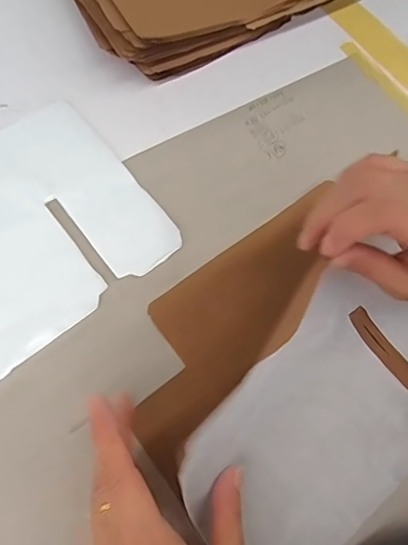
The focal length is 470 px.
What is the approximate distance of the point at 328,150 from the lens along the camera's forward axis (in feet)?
1.342

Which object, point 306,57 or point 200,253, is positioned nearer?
point 200,253

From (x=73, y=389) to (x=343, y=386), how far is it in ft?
0.601

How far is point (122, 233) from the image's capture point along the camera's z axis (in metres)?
0.367

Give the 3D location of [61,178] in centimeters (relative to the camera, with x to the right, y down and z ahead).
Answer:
(-11.8, -7.8, 38.4)

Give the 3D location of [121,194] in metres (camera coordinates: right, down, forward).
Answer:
(-0.067, -0.064, 0.380)

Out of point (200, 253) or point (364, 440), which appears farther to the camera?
point (200, 253)

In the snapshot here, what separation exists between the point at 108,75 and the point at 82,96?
0.036m

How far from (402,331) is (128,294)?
0.199 metres

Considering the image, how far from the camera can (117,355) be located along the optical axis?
0.335 metres

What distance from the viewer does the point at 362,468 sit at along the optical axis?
30.6 centimetres

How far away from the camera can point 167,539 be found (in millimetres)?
227

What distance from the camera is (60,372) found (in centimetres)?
32.6

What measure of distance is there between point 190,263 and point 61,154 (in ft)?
0.488

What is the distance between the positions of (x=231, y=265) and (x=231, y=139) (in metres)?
0.140

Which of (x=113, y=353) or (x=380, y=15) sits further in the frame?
(x=380, y=15)

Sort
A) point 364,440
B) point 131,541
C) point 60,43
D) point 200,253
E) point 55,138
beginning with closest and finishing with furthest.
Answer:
point 131,541 → point 364,440 → point 200,253 → point 55,138 → point 60,43

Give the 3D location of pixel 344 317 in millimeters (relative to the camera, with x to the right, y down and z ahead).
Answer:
(100, 32, 337)

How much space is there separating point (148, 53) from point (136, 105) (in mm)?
47

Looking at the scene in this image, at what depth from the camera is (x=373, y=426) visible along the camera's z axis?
316mm

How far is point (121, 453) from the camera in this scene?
24.0 centimetres

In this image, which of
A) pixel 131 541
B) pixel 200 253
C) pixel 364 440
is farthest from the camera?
pixel 200 253

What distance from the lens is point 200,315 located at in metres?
0.336
